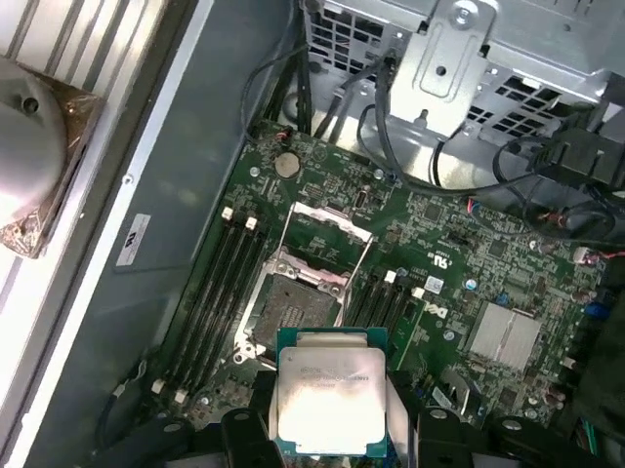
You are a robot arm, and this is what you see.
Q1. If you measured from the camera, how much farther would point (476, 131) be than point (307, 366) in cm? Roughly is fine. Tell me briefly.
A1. 17 cm behind.

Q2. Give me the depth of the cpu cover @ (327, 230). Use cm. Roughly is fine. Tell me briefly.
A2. The depth is 31 cm.

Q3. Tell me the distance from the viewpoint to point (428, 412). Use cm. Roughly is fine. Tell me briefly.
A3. I'd say 11 cm.

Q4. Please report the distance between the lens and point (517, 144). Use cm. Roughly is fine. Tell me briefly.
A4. Point (517, 144) sits about 32 cm away.

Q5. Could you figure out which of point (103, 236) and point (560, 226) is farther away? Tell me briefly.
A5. It's point (560, 226).

